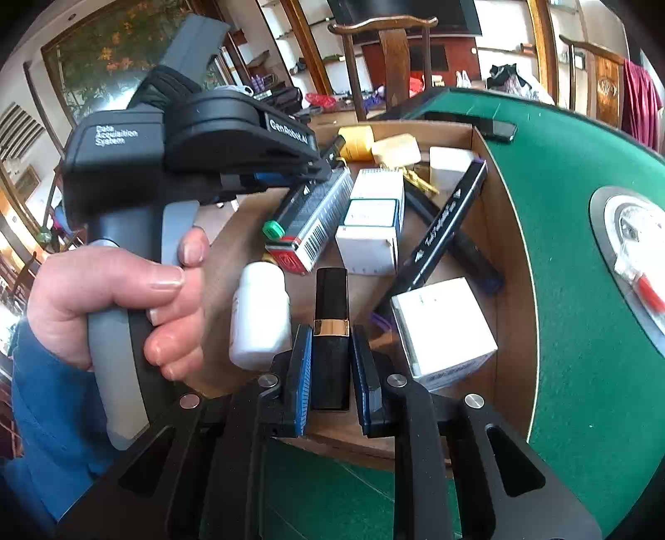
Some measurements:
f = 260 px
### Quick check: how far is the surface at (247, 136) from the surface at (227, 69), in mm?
3372

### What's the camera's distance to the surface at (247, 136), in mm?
83

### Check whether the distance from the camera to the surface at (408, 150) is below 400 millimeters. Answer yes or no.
Yes

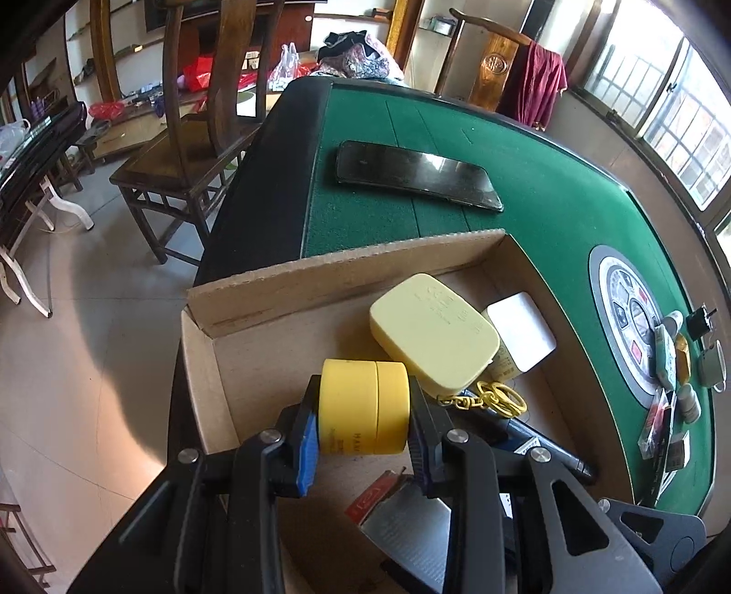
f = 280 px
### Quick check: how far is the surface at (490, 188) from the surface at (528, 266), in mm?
127

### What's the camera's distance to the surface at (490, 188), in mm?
249

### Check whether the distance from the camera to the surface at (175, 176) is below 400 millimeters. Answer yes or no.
No

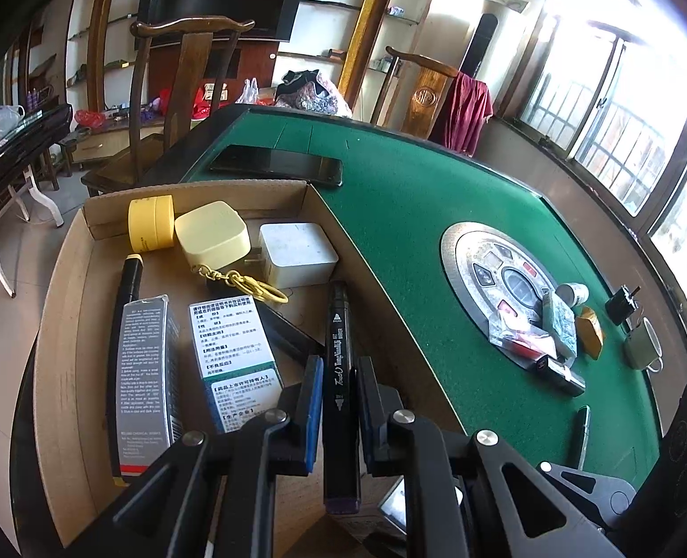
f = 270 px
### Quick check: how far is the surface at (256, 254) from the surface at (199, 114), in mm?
1886

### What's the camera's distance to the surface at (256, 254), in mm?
187

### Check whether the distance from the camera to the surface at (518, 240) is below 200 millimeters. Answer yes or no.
No

